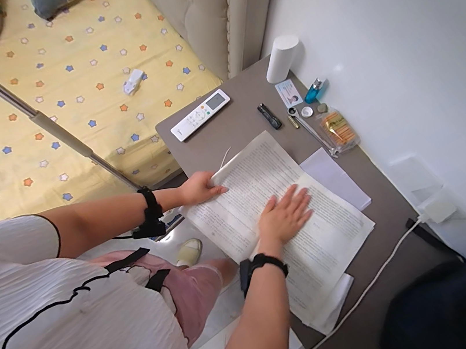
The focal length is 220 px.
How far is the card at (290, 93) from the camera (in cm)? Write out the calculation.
Opposite edges: (281, 81), (295, 105)
Actual size across the view ≈ 8.5 cm
Size in the image = √((295 − 281)² + (105 − 81)²) = 28 px
Depth = focal length × actual size / size in the image = 220 × 8.5 / 28 = 66.8 cm
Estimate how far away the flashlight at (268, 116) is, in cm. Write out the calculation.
Opposite edges: (258, 105), (280, 128)
Actual size across the view ≈ 9.4 cm
Size in the image = √((280 − 258)² + (128 − 105)²) = 32 px
Depth = focal length × actual size / size in the image = 220 × 9.4 / 32 = 64.6 cm
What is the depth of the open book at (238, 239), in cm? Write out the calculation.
Opposite edges: (219, 169), (340, 276)
Actual size across the view ≈ 39.4 cm
Size in the image = √((340 − 219)² + (276 − 169)²) = 162 px
Depth = focal length × actual size / size in the image = 220 × 39.4 / 162 = 53.5 cm
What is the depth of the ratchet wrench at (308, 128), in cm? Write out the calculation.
Opposite edges: (289, 108), (338, 157)
Actual size across the view ≈ 21.1 cm
Size in the image = √((338 − 289)² + (157 − 108)²) = 69 px
Depth = focal length × actual size / size in the image = 220 × 21.1 / 69 = 67.3 cm
